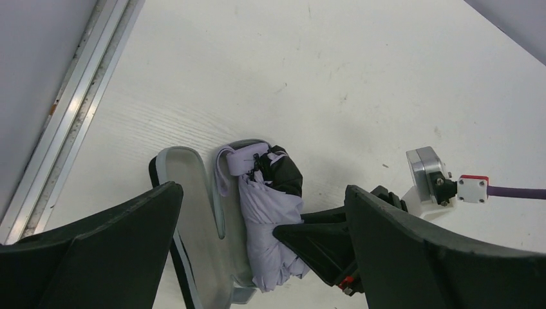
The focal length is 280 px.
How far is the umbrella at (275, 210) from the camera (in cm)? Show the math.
Real size ≈ 6.9 cm
Opposite edges: (244, 219), (302, 203)
Size in pixels = sqrt((302 - 244)^2 + (219 - 203)^2) = 60 px
Depth = focal length * real size / size in pixels = 280 * 6.9 / 60 = 32.2 cm
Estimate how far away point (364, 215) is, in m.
0.12
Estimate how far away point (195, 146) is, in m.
0.34
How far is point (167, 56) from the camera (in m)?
0.33
